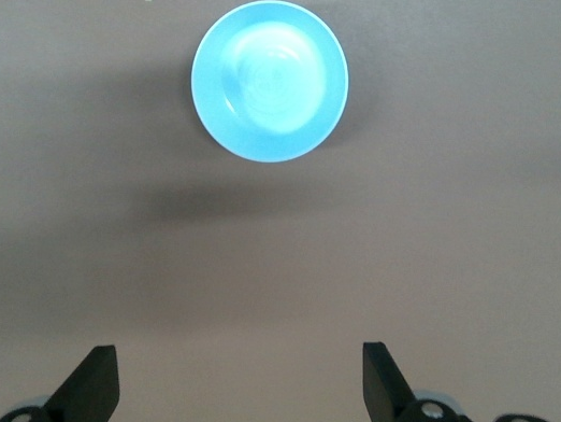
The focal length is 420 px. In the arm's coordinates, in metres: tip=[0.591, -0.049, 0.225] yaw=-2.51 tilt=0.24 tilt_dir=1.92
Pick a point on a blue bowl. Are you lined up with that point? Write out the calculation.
Blue bowl: pixel (270, 81)
Where the gripper would land: (271, 175)
Offset right in the picture ≈ -0.001 m
Offset up in the picture ≈ 0.085 m
Picture right, in the arm's axes = (cos(yaw), sin(yaw)) = (cos(-2.51), sin(-2.51)) = (-0.807, -0.590)
Picture up, in the arm's axes = (-sin(yaw), cos(yaw)) = (0.590, -0.807)
Move = offset right * picture right + offset up * picture up = -0.001 * (-0.807, -0.590) + 0.085 * (0.590, -0.807) = (0.051, -0.068) m
Goal = tip + move = (0.591, -0.049) + (0.051, -0.068) = (0.642, -0.117) m
Length of the move = sqrt(0.051^2 + (-0.068)^2) = 0.085 m
Lined up (within 0.02 m)? 0.085 >= 0.02, so no
